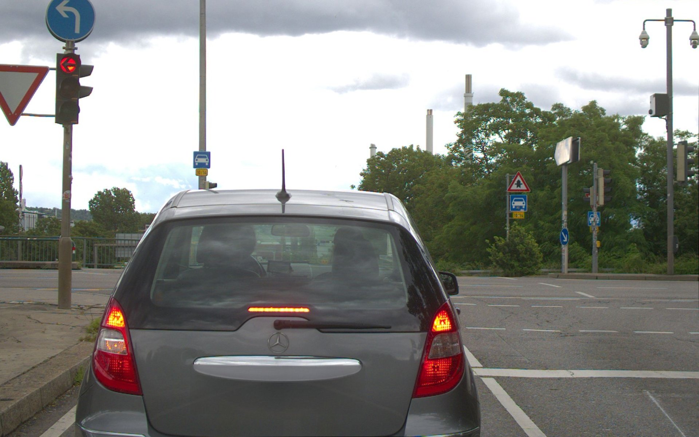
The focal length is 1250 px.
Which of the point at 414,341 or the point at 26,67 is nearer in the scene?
the point at 414,341

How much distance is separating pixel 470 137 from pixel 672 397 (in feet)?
212

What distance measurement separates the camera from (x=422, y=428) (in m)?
5.09

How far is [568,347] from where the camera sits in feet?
45.5

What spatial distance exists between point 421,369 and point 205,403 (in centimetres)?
89

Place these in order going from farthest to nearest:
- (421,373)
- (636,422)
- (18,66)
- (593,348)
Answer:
(18,66) → (593,348) → (636,422) → (421,373)

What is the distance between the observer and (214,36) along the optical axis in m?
46.5

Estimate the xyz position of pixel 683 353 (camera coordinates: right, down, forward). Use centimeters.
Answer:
(364, 149, 1347)

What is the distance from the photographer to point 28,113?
49.5 feet

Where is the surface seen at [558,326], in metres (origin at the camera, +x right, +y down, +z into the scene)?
(2.79, 1.47, 16.47)

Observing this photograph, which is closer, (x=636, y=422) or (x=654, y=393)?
(x=636, y=422)

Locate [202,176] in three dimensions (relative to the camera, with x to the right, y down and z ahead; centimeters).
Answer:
(-500, -131, 4298)

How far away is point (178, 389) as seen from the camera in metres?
5.06

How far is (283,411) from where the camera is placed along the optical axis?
5.05 metres

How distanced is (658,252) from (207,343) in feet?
163

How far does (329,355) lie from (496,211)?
186 feet

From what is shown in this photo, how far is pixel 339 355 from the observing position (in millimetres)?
5090

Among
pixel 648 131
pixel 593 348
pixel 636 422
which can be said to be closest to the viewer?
pixel 636 422

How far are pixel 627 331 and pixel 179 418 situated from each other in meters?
11.6

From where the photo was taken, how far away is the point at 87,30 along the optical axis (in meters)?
15.3

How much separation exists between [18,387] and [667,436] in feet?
14.8

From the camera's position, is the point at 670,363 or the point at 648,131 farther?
the point at 648,131

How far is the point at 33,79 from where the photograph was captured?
15113 millimetres
